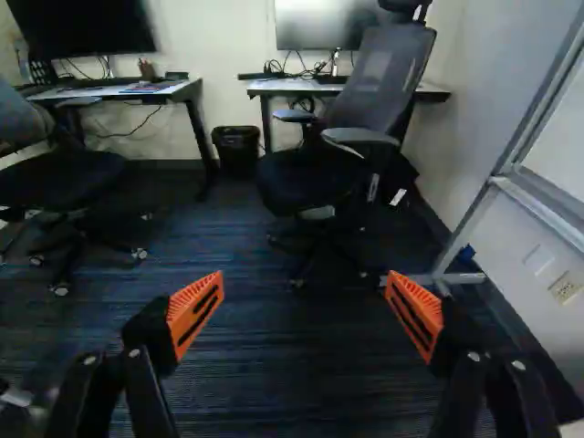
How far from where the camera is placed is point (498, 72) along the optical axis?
1.01m

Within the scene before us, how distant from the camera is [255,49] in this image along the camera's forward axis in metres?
1.54

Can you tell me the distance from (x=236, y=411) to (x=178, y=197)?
60.64 inches

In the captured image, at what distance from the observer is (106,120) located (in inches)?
72.40

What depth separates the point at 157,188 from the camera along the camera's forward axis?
185.0 cm

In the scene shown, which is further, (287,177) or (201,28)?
(201,28)

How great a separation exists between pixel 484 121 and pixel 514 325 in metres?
1.00

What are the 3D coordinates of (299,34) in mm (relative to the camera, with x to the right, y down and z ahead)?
(-3, -1283, 1416)

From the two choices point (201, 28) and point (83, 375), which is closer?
point (83, 375)

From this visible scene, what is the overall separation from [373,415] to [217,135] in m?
1.96

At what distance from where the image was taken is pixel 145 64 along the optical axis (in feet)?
5.01

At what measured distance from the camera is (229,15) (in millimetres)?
1416

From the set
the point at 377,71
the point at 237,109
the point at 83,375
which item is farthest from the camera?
the point at 237,109

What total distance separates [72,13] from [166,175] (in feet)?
3.79

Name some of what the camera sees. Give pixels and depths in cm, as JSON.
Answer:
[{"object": "black bin", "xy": [236, 149], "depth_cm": 180.3}]

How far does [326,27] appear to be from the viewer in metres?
1.40

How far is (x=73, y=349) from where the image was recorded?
2.908ft

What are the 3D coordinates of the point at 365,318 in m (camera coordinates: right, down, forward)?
(0.305, 0.421, 1.013)
